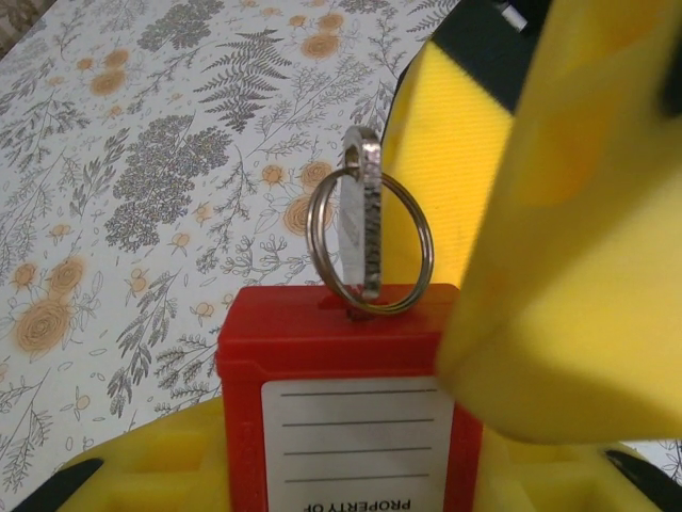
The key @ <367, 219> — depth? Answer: 6.3 centimeters
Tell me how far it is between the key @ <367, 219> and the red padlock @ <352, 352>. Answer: 2.0 centimeters
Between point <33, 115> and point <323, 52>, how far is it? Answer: 31.9 centimeters
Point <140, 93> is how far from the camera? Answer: 43.8 centimeters
